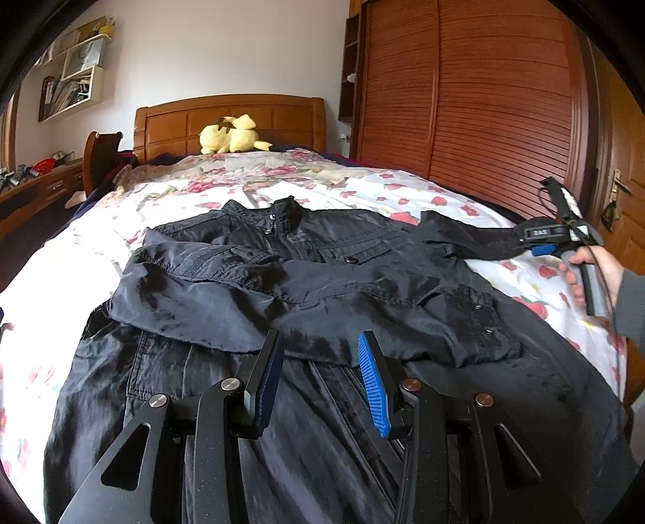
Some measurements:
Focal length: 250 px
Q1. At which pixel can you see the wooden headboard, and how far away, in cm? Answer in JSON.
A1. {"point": [229, 106], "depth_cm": 127.6}

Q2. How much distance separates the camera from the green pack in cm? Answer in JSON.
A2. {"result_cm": null}

